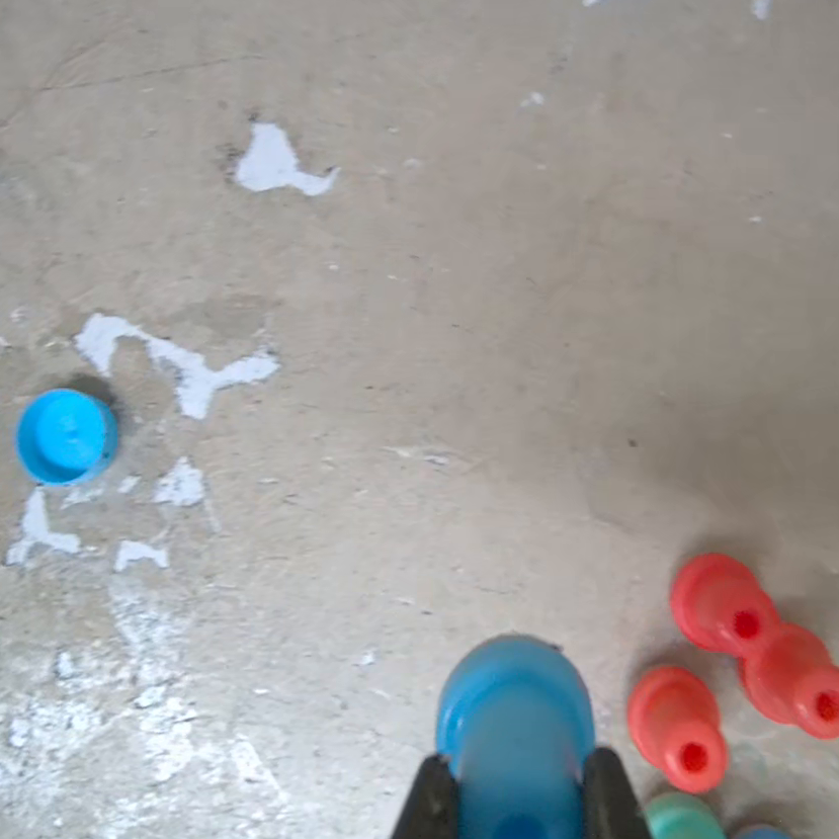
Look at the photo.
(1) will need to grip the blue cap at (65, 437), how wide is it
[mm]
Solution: 31
